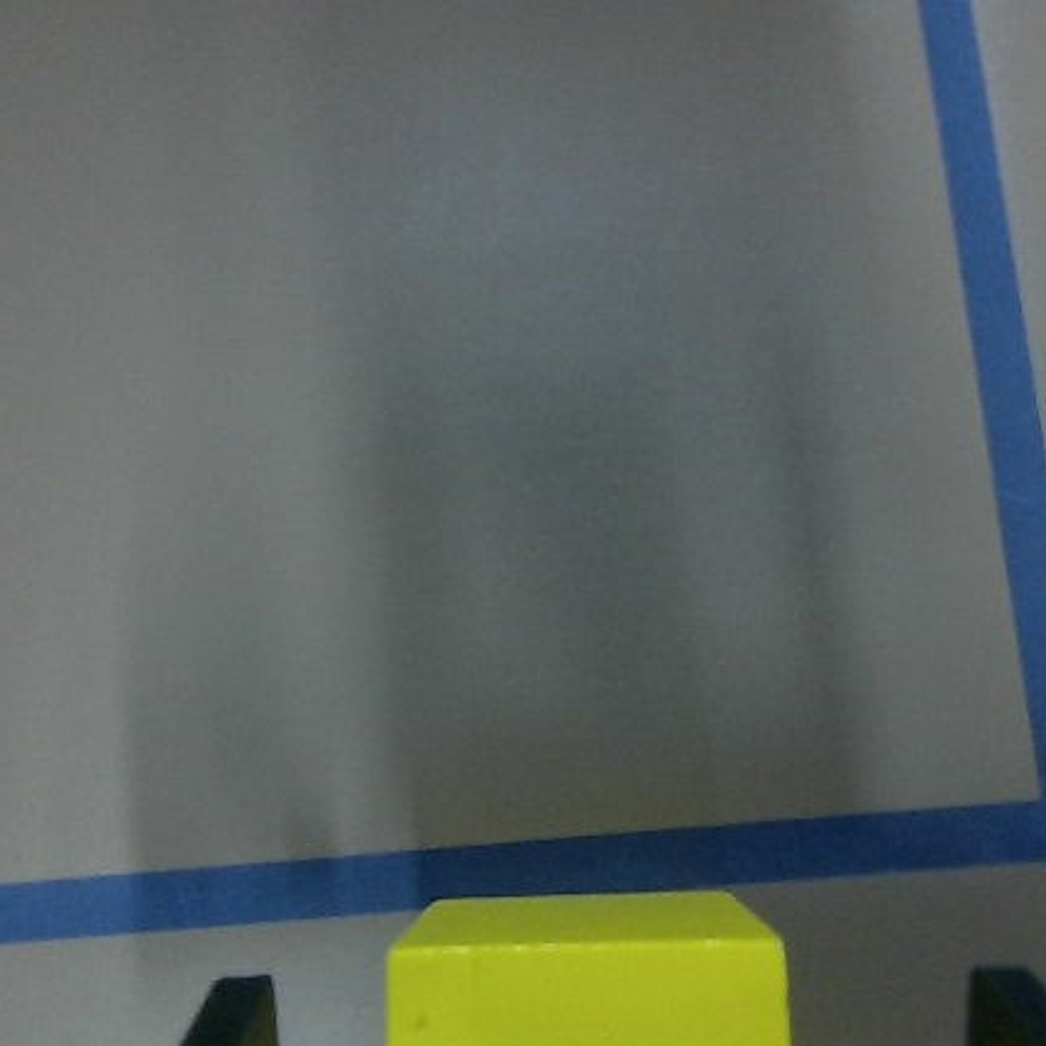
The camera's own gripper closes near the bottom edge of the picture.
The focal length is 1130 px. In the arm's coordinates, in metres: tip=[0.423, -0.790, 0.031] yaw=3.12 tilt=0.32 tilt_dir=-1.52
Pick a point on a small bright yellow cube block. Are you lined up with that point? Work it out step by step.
Small bright yellow cube block: at (573, 1032)
Spot straight below the gripper: (615, 997)
Offset right in the picture ≈ -0.006 m
Offset up in the picture ≈ -0.002 m
Picture right, in the arm's axes = (cos(yaw), sin(yaw)) = (cos(3.12), sin(3.12)) = (-1.000, 0.022)
Picture up, in the arm's axes = (-sin(yaw), cos(yaw)) = (-0.022, -1.000)
Move = offset right * picture right + offset up * picture up = -0.006 * (-1.000, 0.022) + (-0.002) * (-0.022, -1.000) = (0.006, 0.002) m
New position = tip + move = (0.423, -0.790) + (0.006, 0.002) = (0.429, -0.788) m
Distance to move = sqrt(0.006^2 + 0.002^2) = 0.006 m
Lined up (within 0.02 m)? 0.006 < 0.02, so yes
